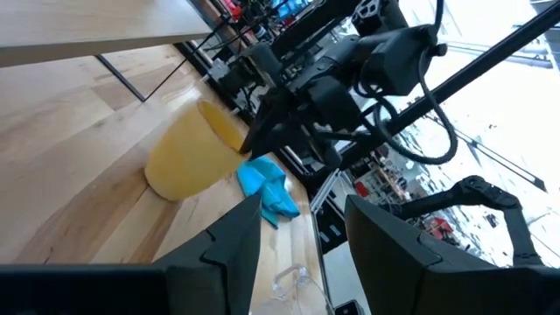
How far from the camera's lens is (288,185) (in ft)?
2.437

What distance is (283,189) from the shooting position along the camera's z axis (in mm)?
592

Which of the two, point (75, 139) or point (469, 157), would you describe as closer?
point (75, 139)

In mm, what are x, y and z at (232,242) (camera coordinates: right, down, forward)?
(-12, 20, 68)

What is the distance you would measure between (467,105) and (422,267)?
179.83 inches

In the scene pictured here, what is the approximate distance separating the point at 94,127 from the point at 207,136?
0.145 m

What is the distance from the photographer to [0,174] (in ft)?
0.690

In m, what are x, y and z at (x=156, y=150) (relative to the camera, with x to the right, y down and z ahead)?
(-0.139, -0.010, 0.312)

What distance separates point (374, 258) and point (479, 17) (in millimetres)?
4161

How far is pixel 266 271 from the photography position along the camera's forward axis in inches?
16.09

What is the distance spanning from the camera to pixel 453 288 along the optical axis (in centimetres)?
5.0

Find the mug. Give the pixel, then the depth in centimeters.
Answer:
(189, 157), 28.8 centimeters

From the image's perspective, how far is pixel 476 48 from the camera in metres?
3.281

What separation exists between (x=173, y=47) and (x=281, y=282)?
0.578m

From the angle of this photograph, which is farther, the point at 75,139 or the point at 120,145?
the point at 120,145

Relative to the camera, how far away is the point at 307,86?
0.302 m

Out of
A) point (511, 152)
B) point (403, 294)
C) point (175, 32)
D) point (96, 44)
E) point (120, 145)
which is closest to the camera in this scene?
point (403, 294)

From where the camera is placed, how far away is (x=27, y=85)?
0.907ft
